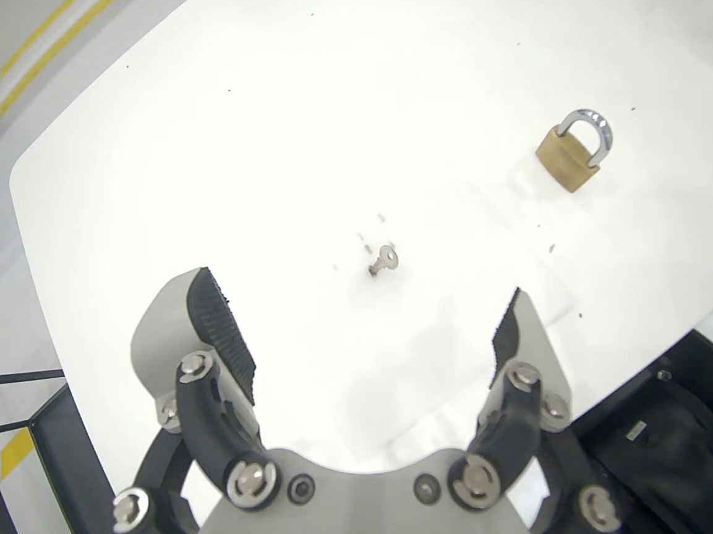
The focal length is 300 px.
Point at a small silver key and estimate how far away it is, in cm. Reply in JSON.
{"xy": [388, 261], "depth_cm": 24.0}
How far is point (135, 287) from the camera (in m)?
0.290
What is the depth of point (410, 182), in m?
0.256
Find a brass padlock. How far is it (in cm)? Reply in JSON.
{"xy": [564, 156], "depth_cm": 21.1}
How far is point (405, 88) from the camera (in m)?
0.268
